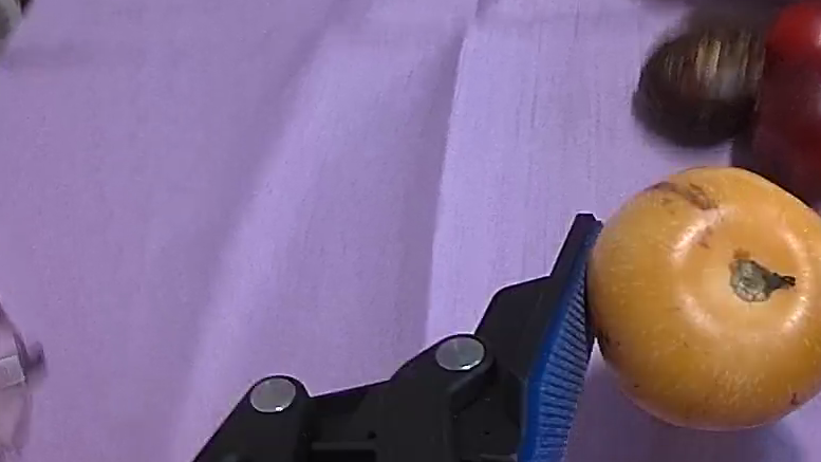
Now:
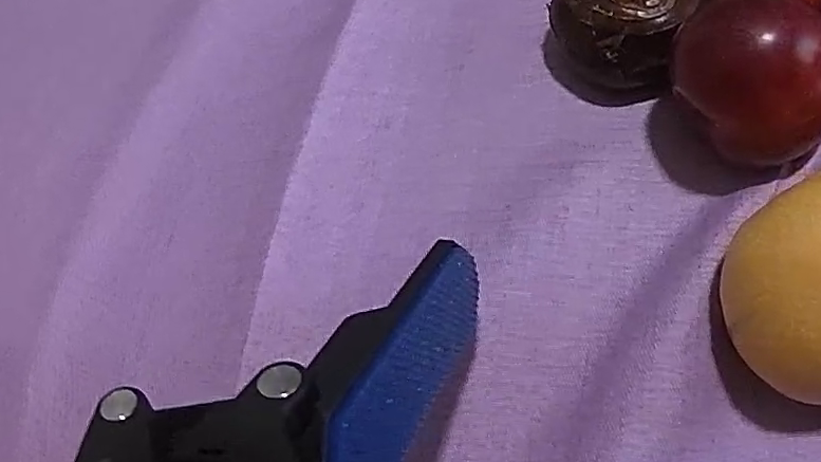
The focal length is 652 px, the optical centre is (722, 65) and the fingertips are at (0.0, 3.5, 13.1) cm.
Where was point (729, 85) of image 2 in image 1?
[803, 138]
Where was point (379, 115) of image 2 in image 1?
[503, 173]
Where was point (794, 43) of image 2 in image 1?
out of view
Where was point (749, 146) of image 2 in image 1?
[817, 180]
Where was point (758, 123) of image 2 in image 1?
out of view
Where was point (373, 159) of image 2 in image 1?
[506, 210]
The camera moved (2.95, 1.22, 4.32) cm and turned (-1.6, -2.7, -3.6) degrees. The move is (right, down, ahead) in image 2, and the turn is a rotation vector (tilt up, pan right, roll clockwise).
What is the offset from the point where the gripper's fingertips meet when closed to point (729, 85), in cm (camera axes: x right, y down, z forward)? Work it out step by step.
Same point in image 1: (803, 138)
Lens distortion: small
With the camera's turn undone = (803, 138) rotated by (1.6, 2.7, 3.6) degrees = (830, 126)
Shift in x = 830 − 729 = 101 px
Pixels from centre = 830 − 722 = 108 px
Depth = (focal length × move right − pixels from centre × move ahead) / shift = (652 × 2.95 − 108 × 4.32) / 101 = (1923.4 − 466.56) / 101 = 1456.84 / 101 = 14.4 cm
Right of the camera = (x − centre x) × depth / focal length = (729 − 722) × 14.4 / 652 = 0.2 cm
Down from the camera = (y − centre y) × depth / focal length = (85 − 65) × 14.4 / 652 = 0.4 cm
Offset = (right, down, depth) − fingertips = (0.2, 0.4, 14.4) − (0.0, 3.5, 13.1) = (0.2, -3.1, 1.3) cm
Would the fingertips close on that exact spot? no
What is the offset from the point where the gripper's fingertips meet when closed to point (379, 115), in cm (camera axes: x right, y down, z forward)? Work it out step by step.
Same point in image 1: (503, 173)
Lens distortion: too large to triangulate
Estimated depth ≈ 15.5 cm
Right of the camera ≈ -9.1 cm
Down from the camera ≈ 1.3 cm
Offset = (right, down, depth) − fingertips = (-9.1, 1.3, 15.5) − (0.0, 3.5, 13.1) = (-9.1, -2.2, 2.4) cm
Would the fingertips close on that exact spot? no
